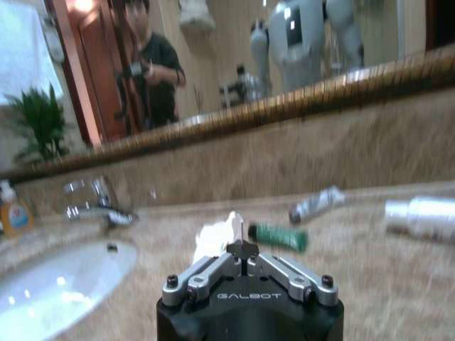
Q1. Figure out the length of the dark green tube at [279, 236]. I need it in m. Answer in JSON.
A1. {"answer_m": 0.101}

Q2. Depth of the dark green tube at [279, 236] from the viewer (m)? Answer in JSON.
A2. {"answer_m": 0.389}

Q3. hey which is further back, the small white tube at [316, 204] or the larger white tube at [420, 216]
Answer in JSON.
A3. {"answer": "small white tube"}

